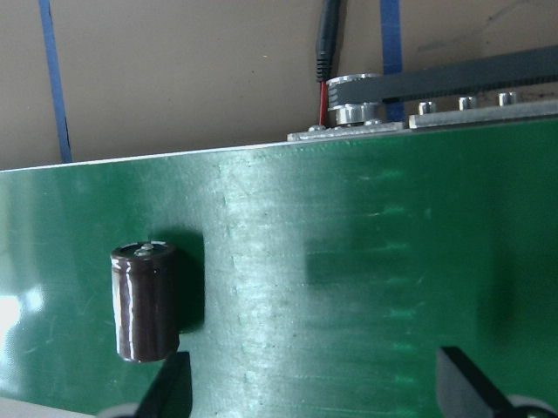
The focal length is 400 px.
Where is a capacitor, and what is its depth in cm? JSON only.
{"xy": [144, 269], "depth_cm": 18.7}
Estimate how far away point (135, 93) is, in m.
0.275
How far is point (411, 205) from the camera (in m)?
0.162
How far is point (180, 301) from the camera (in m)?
0.209
